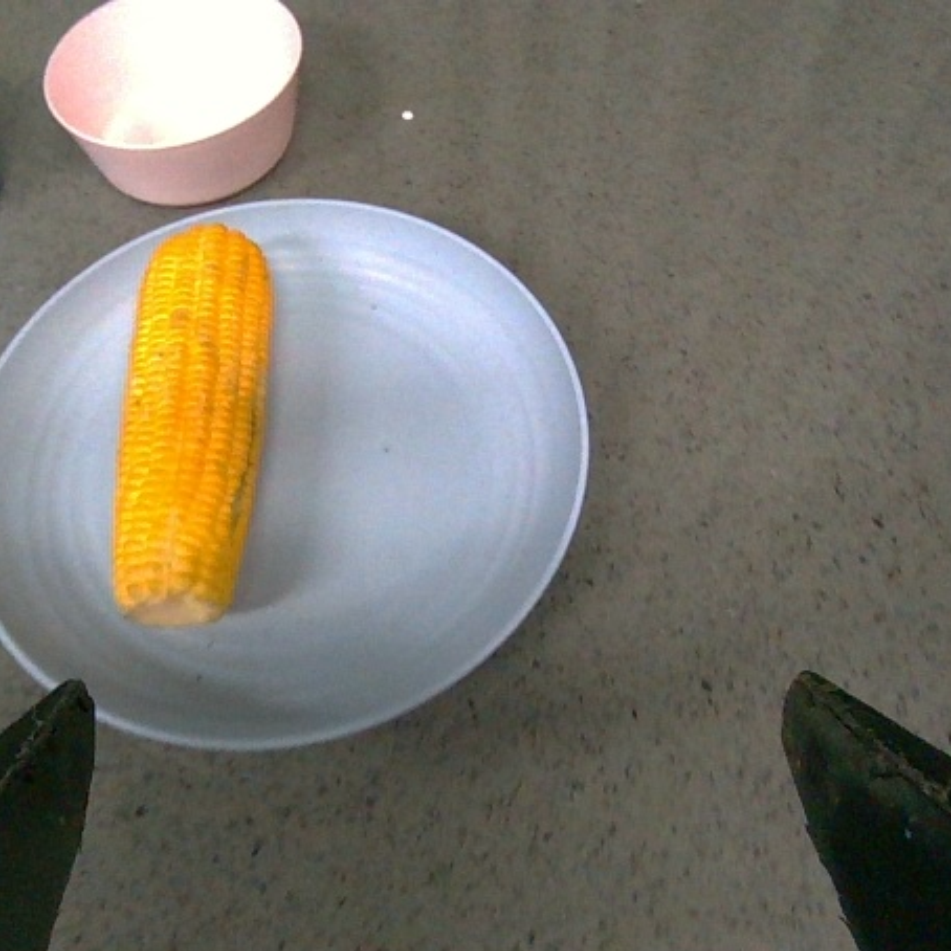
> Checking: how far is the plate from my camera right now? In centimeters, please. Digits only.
30.8
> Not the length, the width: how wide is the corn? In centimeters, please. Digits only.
4.7
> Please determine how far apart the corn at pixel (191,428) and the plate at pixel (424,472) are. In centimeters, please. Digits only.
8.6
